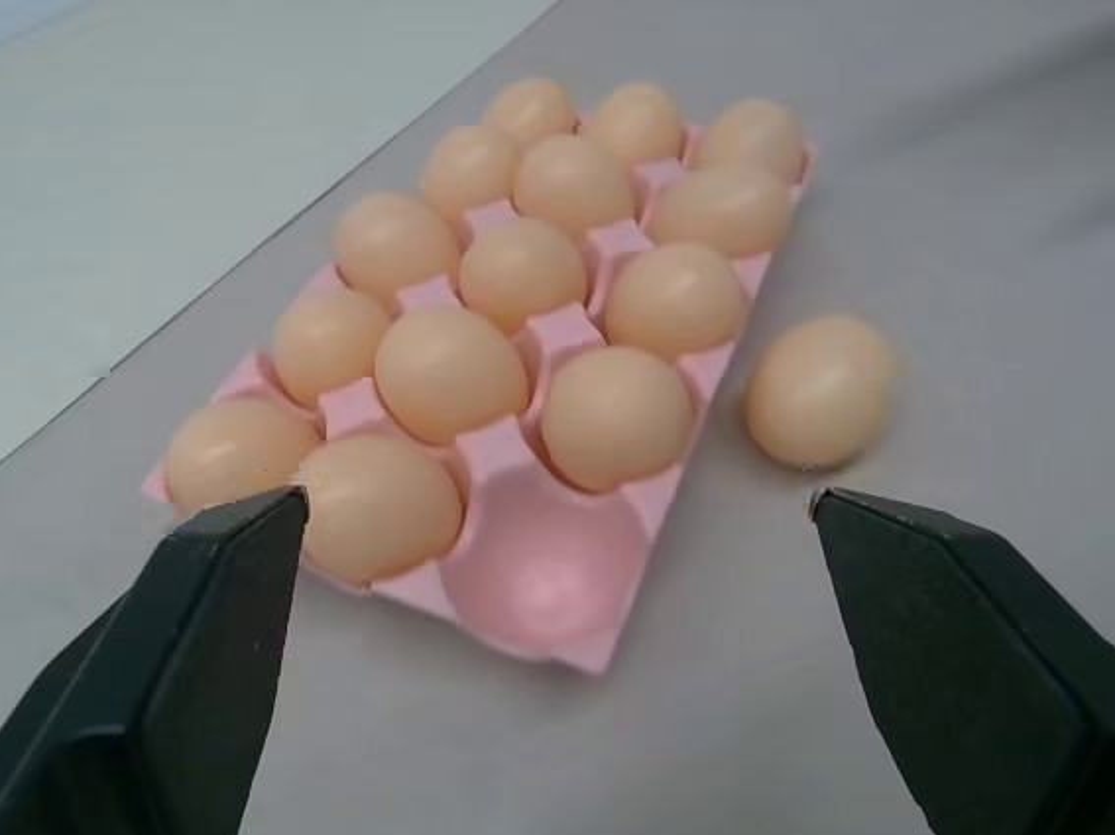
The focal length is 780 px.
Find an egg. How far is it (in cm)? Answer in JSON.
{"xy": [822, 384], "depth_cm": 19.4}
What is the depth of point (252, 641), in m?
0.081
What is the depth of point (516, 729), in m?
0.170
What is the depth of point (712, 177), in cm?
23.3
